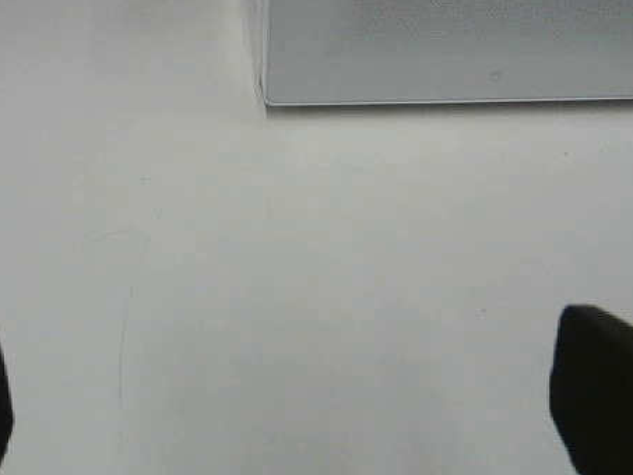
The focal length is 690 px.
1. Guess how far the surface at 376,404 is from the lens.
39.4 centimetres
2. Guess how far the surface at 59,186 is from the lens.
47.5 centimetres
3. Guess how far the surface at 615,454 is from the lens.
10.8 centimetres
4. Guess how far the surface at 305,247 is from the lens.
45.9 centimetres
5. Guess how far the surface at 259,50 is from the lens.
51.5 centimetres
